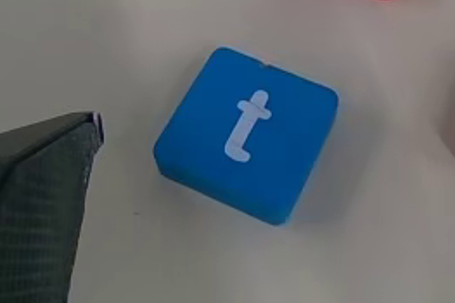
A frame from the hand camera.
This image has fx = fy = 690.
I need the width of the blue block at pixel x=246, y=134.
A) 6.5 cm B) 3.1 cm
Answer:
B) 3.1 cm
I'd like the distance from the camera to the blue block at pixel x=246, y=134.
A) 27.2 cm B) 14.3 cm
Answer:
B) 14.3 cm
